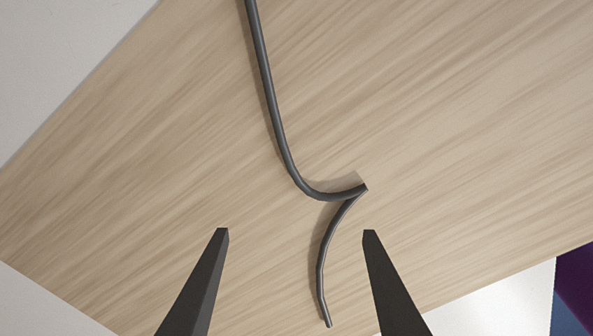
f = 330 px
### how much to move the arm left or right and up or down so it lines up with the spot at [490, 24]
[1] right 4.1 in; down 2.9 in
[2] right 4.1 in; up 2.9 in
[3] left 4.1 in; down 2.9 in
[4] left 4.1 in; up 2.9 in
2

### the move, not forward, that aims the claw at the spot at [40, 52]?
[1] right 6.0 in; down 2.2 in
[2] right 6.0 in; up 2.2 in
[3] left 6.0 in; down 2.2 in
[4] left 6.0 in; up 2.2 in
4

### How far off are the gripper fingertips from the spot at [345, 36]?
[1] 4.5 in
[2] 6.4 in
1

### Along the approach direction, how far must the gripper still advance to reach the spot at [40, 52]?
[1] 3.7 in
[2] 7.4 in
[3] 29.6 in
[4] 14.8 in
1

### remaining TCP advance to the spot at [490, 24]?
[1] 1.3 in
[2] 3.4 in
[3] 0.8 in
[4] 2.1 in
2

